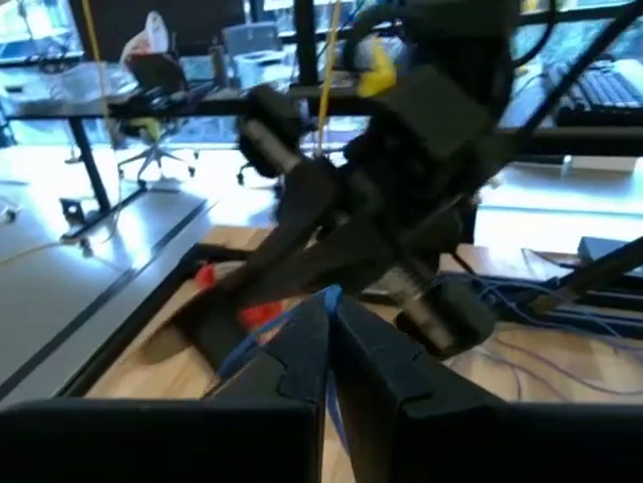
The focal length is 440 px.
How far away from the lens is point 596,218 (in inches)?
94.33

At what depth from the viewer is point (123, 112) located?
2022 mm

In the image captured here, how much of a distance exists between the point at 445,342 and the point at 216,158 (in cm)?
361.2

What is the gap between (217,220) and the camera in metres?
2.714

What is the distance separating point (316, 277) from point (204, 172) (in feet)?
11.285

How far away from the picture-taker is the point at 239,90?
1964 millimetres

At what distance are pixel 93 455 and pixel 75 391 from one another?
55.5 centimetres

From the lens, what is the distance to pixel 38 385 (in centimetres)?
157.2

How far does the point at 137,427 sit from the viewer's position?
3.4cm

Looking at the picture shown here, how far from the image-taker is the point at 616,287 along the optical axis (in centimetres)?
60.1

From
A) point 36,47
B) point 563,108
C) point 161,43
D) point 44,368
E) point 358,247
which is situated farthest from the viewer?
point 36,47

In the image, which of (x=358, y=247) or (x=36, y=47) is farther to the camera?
(x=36, y=47)

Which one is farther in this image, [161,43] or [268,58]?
[161,43]

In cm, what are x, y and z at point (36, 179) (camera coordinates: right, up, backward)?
(-247.0, 54.2, -353.7)

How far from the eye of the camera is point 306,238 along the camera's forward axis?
0.750ft

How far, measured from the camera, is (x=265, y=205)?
2.850 m

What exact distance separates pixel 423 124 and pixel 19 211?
11.930 ft

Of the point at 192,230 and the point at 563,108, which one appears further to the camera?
the point at 192,230

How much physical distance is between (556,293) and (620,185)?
8.683 feet

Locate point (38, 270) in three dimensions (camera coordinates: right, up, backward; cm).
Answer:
(-160.5, -16.3, -230.7)

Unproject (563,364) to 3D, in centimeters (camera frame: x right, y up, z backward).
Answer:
(27.3, -14.0, -51.4)

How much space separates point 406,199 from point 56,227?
309.5 centimetres

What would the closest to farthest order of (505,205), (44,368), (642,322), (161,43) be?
1. (642,322)
2. (44,368)
3. (505,205)
4. (161,43)
